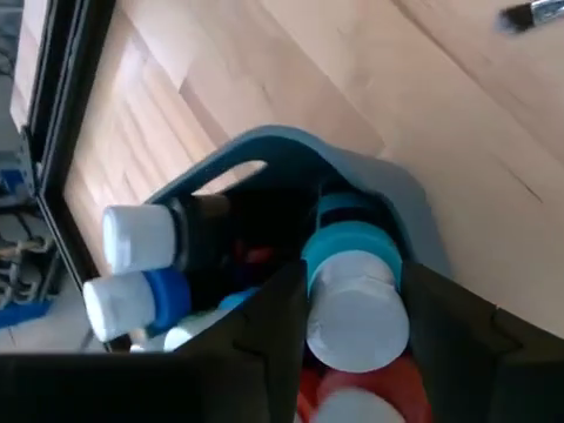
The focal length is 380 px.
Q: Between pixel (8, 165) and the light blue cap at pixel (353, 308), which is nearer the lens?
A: the light blue cap at pixel (353, 308)
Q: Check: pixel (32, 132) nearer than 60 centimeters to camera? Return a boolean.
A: true
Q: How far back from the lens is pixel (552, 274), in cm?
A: 13.5 centimeters
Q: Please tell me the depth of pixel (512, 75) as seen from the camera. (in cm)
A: 13.6 centimeters
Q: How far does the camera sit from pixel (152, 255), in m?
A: 0.151 meters
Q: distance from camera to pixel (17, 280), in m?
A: 2.813 meters
